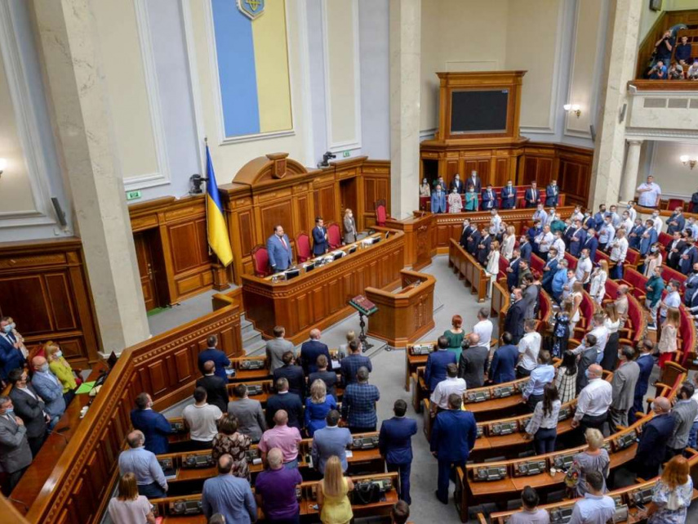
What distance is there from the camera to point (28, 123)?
7.46 meters

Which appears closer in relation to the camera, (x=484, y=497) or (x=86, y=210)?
(x=484, y=497)

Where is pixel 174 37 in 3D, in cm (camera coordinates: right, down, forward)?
(-328, -422, 1014)

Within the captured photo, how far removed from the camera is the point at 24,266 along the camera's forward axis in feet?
25.8

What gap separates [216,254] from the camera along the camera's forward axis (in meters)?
11.1

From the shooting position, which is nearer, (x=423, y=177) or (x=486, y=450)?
(x=486, y=450)

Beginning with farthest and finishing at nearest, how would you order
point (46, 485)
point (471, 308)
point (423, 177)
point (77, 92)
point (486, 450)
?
point (423, 177), point (471, 308), point (77, 92), point (486, 450), point (46, 485)

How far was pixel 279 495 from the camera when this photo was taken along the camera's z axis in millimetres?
4609

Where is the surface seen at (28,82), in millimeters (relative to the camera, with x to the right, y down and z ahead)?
(-4323, -2429, 7333)

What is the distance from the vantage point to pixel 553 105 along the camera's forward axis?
17.3 m

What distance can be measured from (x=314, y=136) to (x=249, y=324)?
18.5 feet

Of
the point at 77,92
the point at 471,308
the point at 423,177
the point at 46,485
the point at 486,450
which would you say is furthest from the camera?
the point at 423,177

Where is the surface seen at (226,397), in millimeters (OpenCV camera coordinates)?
(-1485, 1646, 6533)

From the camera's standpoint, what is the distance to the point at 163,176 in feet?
33.7

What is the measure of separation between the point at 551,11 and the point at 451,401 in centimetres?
1568

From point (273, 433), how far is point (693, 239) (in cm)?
1117

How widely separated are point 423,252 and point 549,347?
19.5 feet

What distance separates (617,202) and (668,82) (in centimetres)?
341

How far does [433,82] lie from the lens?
682 inches

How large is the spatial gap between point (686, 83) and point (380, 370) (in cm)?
1143

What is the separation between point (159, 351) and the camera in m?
7.99

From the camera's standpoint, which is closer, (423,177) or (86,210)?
(86,210)

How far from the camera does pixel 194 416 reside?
5967 mm
